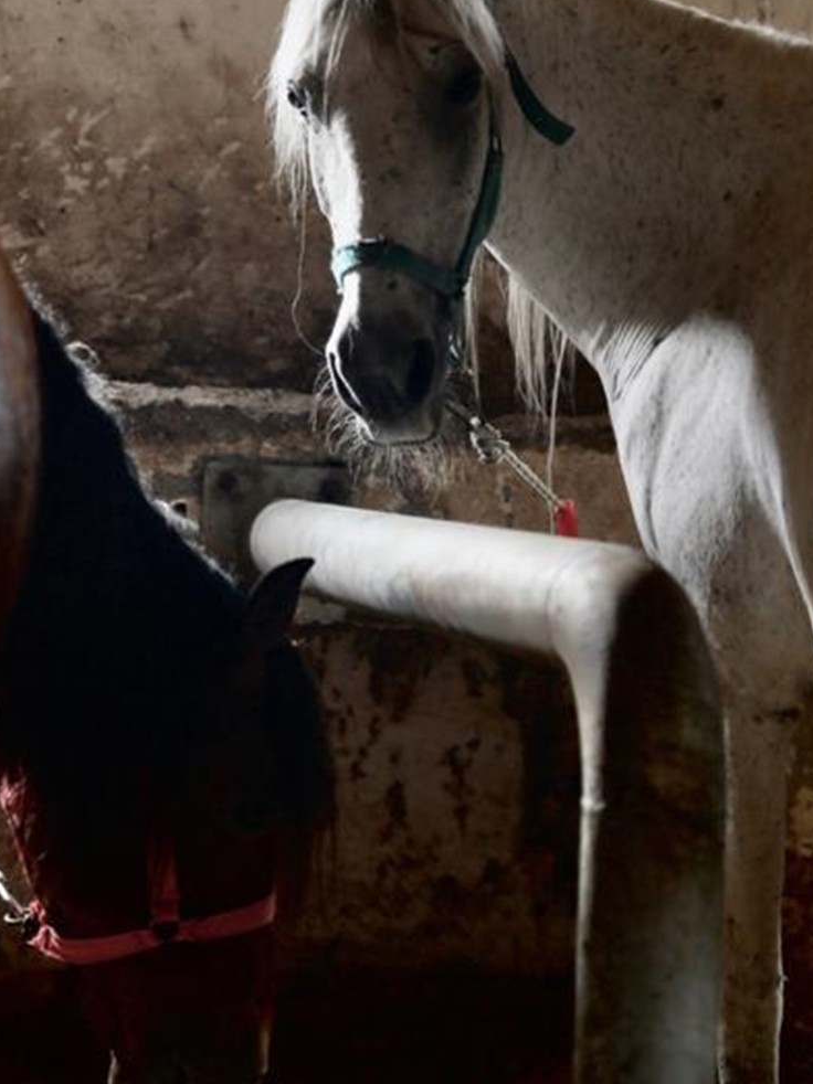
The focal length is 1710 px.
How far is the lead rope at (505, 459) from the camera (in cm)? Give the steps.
Edge pixels: (447, 404), (579, 534)
True size ≈ 29.7 cm
Apparent size = sqrt((579 - 447)^2 + (534 - 404)^2) = 185 px
Depth = focal length * true size / apparent size = 1710 * 29.7 / 185 = 274.5 cm
